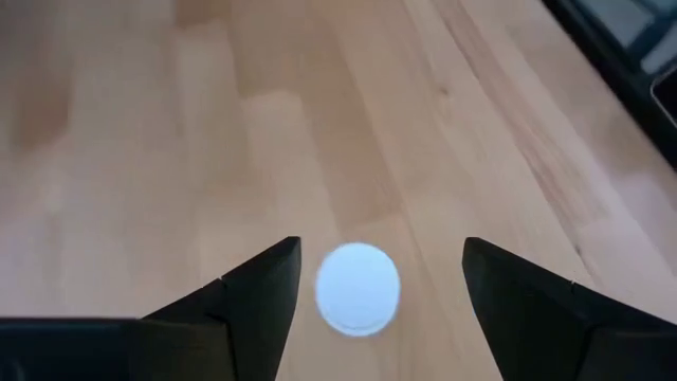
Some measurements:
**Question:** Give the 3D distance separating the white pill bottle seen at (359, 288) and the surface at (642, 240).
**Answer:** 199 millimetres

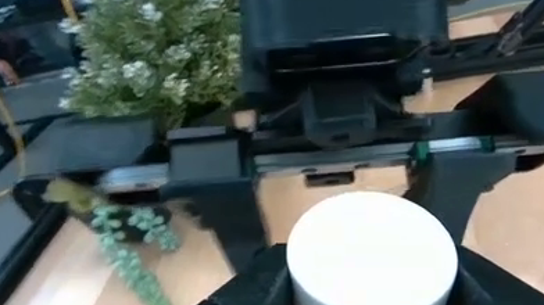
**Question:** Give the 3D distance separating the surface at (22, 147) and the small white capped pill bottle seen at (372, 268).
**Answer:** 3200 millimetres

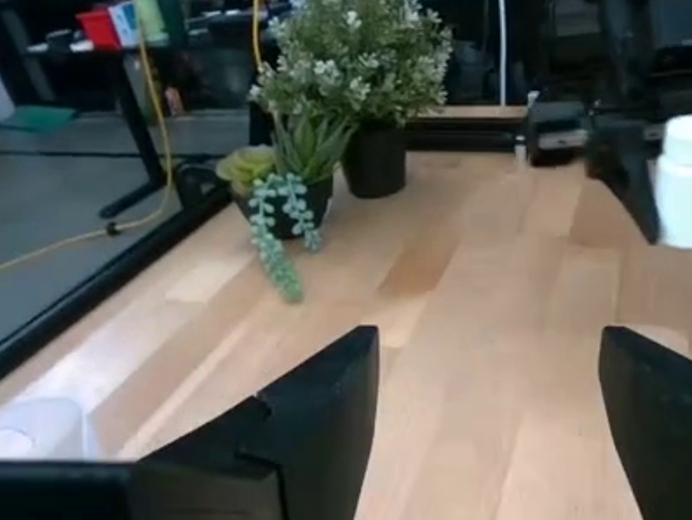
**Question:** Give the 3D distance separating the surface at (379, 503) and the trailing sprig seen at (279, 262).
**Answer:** 259 millimetres

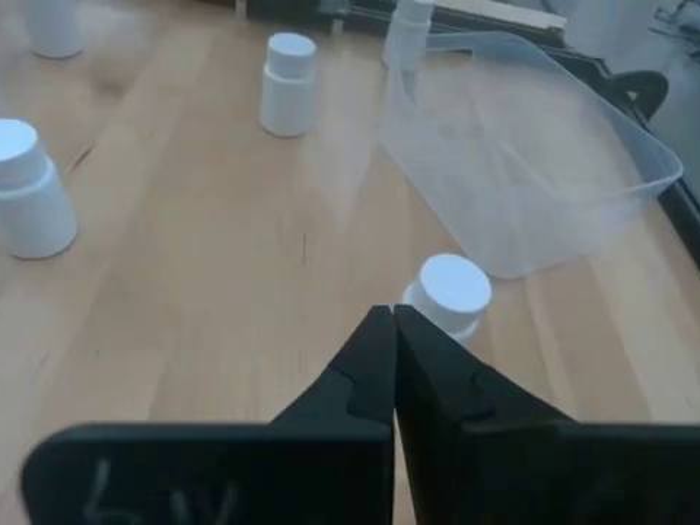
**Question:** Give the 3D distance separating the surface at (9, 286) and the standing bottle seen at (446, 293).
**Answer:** 234 millimetres

